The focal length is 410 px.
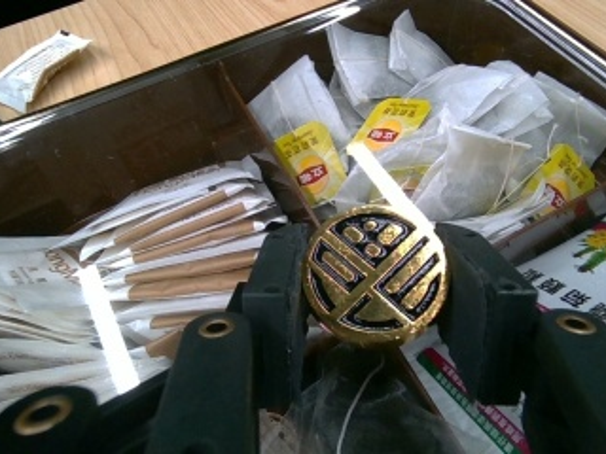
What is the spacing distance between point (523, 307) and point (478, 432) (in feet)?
0.187

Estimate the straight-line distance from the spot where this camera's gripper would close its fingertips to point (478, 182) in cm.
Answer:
5.9

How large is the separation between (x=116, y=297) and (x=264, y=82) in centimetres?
11.0

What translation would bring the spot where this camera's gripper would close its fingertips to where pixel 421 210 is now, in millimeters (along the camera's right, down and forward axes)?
(24, -14, 29)

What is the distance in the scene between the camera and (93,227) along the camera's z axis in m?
0.160

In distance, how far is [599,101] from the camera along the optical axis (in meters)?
0.148

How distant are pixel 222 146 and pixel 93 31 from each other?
17.9 centimetres

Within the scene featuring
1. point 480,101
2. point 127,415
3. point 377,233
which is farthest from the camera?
point 480,101

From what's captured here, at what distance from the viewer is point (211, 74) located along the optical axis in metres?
0.174

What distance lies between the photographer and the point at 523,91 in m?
0.149

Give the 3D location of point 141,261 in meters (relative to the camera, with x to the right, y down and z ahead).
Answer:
(-0.055, 0.012, 0.144)

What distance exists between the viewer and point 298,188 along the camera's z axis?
0.143m

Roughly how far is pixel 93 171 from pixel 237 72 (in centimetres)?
7.6

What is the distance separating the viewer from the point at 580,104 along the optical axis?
14.9 centimetres

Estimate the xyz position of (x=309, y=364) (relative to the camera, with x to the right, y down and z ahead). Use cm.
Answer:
(0.2, 3.3, 9.8)

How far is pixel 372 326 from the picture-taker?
0.076m

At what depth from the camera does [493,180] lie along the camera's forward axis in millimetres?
141

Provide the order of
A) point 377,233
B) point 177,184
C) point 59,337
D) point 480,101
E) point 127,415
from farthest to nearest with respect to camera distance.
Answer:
point 177,184, point 480,101, point 59,337, point 377,233, point 127,415

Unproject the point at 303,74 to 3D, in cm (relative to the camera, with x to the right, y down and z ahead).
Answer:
(0.1, -6.5, 17.6)

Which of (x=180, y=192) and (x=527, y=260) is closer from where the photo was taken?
(x=527, y=260)

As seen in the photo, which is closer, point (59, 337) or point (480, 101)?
point (59, 337)

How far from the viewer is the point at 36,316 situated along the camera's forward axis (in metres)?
0.129

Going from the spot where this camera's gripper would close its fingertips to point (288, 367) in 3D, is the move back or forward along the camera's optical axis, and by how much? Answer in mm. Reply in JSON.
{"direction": "back", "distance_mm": 37}

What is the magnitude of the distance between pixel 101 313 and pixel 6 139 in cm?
8.0

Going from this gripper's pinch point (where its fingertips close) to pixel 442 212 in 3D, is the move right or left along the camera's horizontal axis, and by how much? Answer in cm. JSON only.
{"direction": "right", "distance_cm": 3.1}

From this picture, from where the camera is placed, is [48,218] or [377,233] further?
[48,218]

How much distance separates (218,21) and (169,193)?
18.1cm
